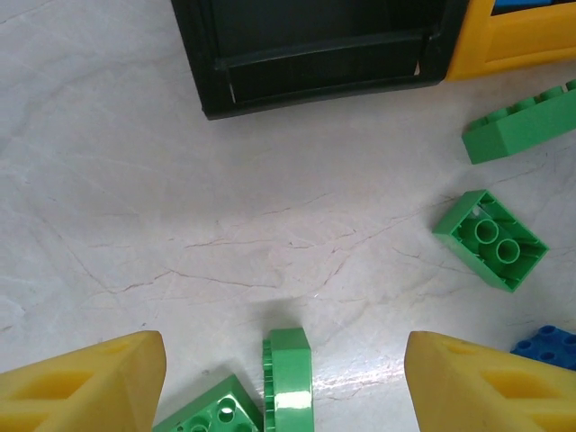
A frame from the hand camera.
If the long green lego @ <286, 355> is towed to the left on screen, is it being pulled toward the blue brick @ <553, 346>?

no

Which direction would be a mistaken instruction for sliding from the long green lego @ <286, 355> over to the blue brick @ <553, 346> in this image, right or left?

left

